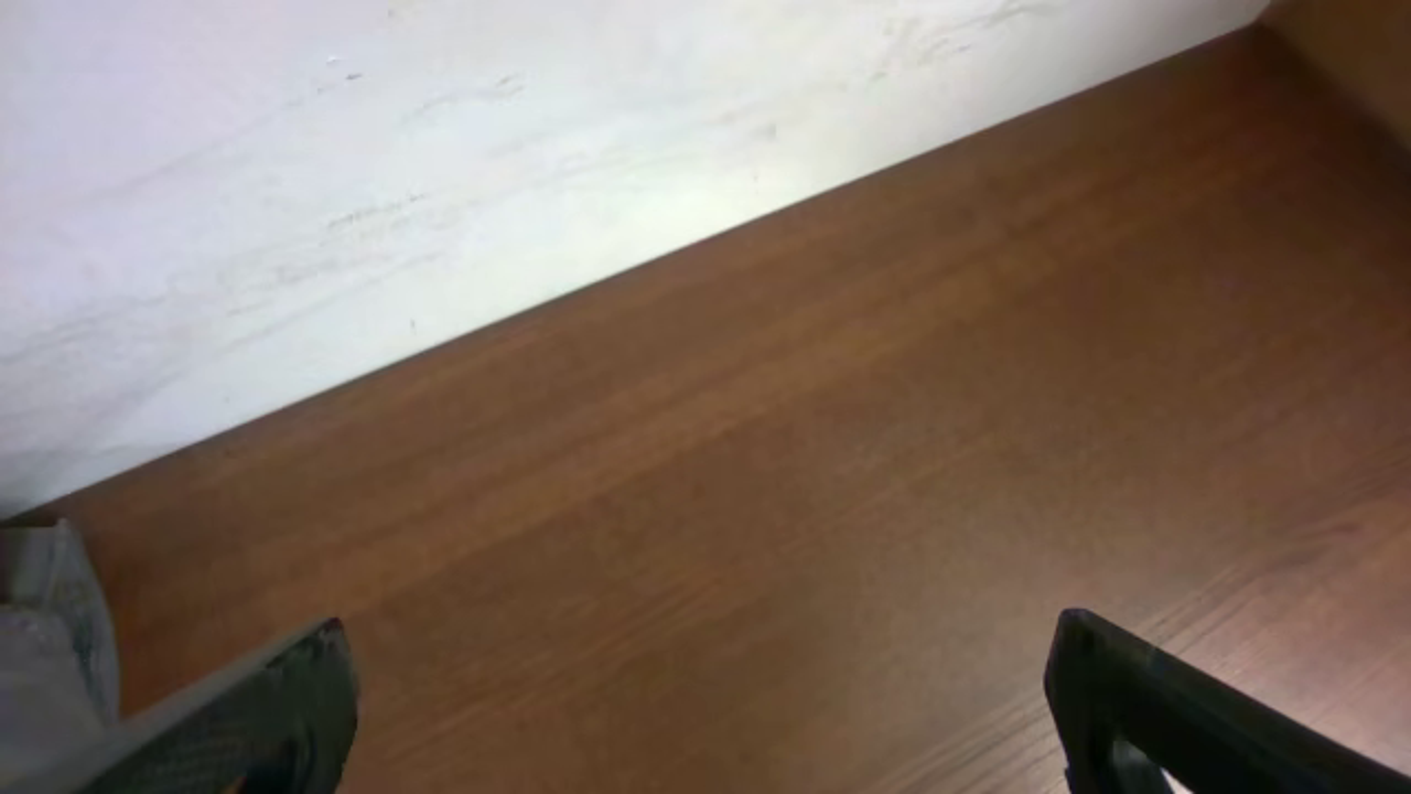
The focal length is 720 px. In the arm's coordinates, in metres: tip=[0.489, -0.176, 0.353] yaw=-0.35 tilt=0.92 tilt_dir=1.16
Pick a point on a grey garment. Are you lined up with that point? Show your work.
Grey garment: at (56, 625)
Spot straight below the gripper: (653, 729)
Gap right in the image ≈ -0.299 m
Gap up in the image ≈ 0.042 m
Image right, in the arm's axes = (cos(yaw), sin(yaw)) = (cos(-0.35), sin(-0.35)) = (0.939, -0.343)
Image up, in the arm's axes = (-sin(yaw), cos(yaw)) = (0.343, 0.939)
Move = gap right × image right + gap up × image up = -0.299 × (0.939, -0.343) + 0.042 × (0.343, 0.939) = (-0.266, 0.142) m
Goal = tip + move = (0.489, -0.176) + (-0.266, 0.142) = (0.223, -0.034) m
Length of the move = √((-0.266)² + 0.142²) = 0.302 m
Lined up (within 0.02 m)? 0.302 ≥ 0.02, so no
